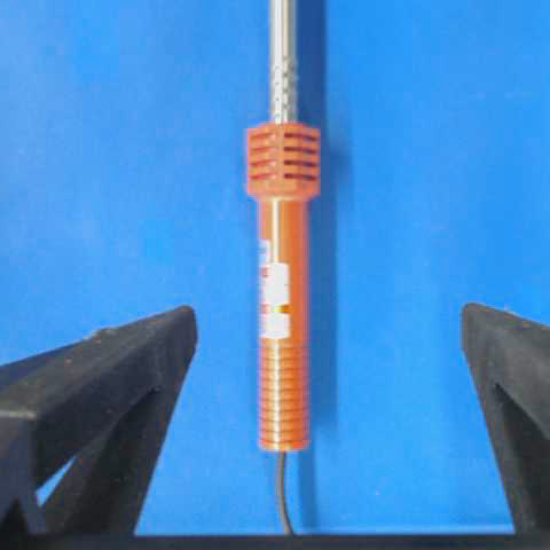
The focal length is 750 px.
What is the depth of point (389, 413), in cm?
25.7
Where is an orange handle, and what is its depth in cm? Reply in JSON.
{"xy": [284, 155], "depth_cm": 24.2}
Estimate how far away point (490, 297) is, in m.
0.258
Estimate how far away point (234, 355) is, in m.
0.257
